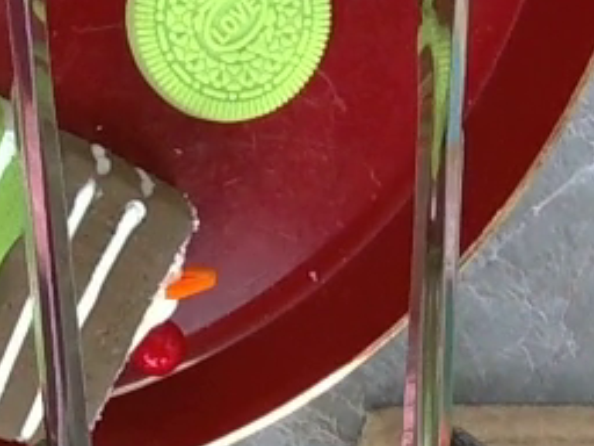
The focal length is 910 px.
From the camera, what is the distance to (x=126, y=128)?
209 millimetres

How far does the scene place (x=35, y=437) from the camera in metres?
0.196

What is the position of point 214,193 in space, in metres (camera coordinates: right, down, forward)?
(-0.020, -0.007, 0.221)

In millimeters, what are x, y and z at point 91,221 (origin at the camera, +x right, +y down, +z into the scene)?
(-42, 0, 187)

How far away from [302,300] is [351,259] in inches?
0.66

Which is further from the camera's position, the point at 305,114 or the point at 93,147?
the point at 305,114

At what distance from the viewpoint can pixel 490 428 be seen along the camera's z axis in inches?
10.24

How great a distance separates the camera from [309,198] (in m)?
0.230

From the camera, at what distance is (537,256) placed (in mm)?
264

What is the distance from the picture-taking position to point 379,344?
22.1cm

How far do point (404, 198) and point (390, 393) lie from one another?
6.0 cm

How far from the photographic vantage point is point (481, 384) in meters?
0.272

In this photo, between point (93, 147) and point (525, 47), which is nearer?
point (93, 147)

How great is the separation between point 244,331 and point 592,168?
0.108 meters

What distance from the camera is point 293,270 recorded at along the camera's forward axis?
235 millimetres

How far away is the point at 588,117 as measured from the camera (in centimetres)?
25.4

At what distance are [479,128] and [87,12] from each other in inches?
3.88

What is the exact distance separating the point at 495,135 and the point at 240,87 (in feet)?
0.215

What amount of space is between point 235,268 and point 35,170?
0.308ft

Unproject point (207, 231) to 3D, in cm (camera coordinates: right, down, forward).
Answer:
(-2.2, 0.2, 22.3)
